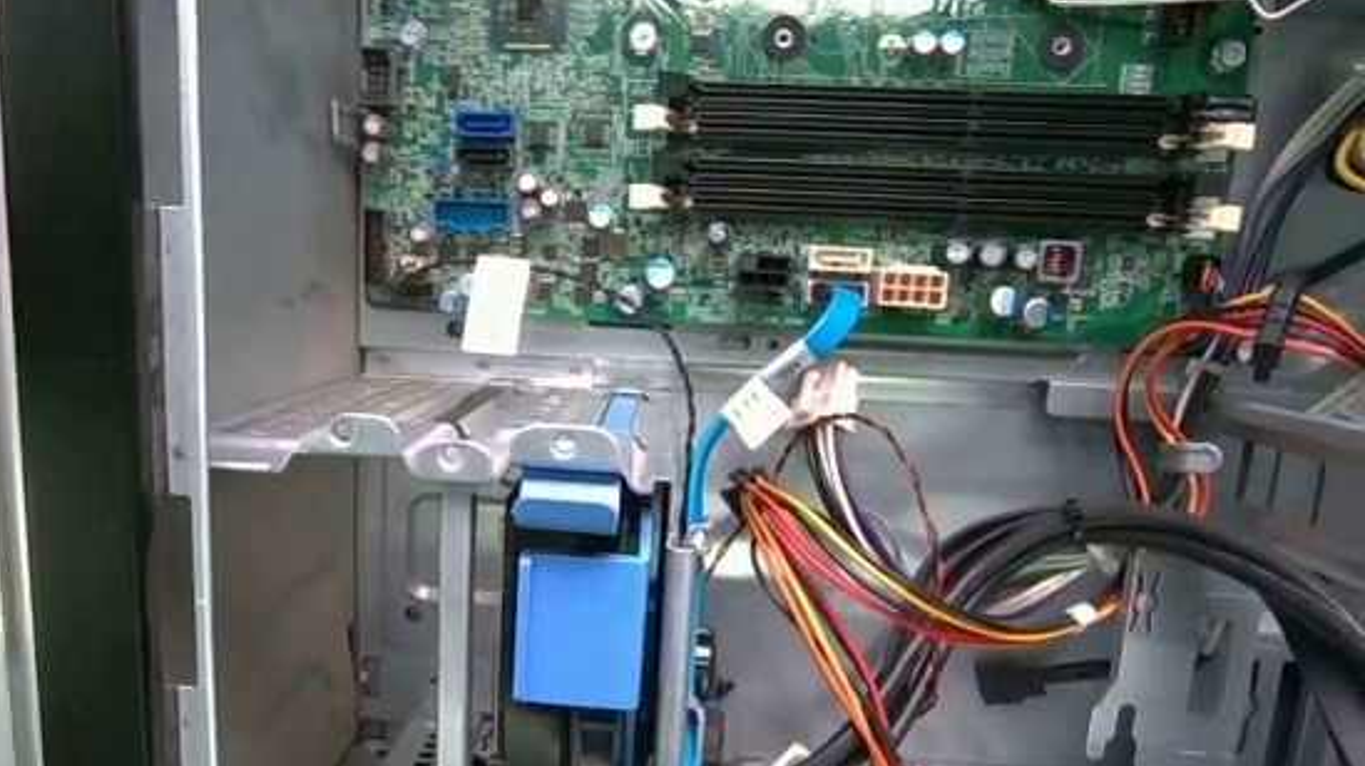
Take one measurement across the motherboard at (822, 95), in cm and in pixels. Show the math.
Real size ≈ 24.0 cm
Endpoints: (364, 86), (1249, 104)
Size in pixels = √((1249 − 364)² + (104 − 86)²) = 885 px
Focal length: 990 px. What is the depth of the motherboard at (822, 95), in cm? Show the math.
Distance from the camera = focal length × real size ÷ size in pixels = 990 × 24.0 ÷ 885 = 26.8 cm
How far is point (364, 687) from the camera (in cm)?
33.7
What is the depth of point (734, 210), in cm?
28.1
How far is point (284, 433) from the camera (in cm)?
17.9
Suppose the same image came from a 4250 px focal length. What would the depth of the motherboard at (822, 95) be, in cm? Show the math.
Distance from the camera = focal length × real size ÷ size in pixels = 4250 × 24.0 ÷ 885 = 115.3 cm
